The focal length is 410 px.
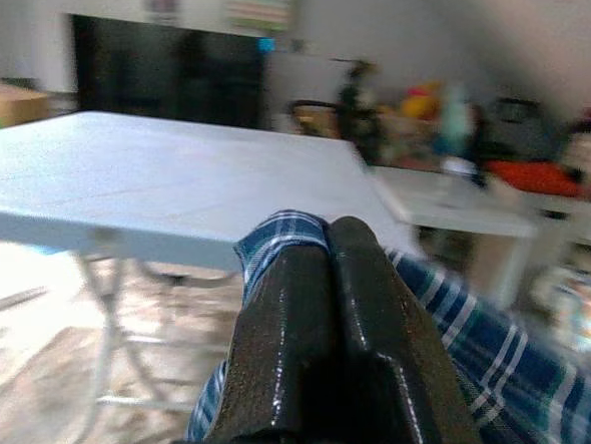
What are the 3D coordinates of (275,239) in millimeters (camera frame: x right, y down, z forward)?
(-4, 4, 90)

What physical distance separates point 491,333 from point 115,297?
0.924 metres

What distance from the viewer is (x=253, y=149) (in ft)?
2.875

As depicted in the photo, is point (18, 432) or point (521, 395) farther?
point (18, 432)

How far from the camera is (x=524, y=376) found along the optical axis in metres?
0.112

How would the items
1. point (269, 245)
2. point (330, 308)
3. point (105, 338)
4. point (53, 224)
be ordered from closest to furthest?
point (330, 308)
point (269, 245)
point (53, 224)
point (105, 338)

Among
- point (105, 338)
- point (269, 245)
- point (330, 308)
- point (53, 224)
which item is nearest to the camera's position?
point (330, 308)

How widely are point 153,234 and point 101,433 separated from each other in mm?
762

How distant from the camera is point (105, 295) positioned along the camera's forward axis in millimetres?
894

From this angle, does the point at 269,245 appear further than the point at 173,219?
No

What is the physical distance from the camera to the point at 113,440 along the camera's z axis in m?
0.943

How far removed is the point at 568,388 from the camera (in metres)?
0.113

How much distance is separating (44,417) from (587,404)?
118.9 cm

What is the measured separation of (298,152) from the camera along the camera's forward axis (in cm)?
89.9

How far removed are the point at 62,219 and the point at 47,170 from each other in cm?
17.7

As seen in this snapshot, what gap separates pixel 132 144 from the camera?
792mm

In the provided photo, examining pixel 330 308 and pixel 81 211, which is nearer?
pixel 330 308

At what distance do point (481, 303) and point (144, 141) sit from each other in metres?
0.817

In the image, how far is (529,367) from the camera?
0.113 meters

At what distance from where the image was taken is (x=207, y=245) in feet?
1.508

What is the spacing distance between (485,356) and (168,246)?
398 mm

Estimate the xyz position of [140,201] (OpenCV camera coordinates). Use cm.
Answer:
(-19.9, -2.6, 52.0)

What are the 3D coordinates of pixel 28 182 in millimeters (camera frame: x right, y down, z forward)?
(-352, -51, 529)
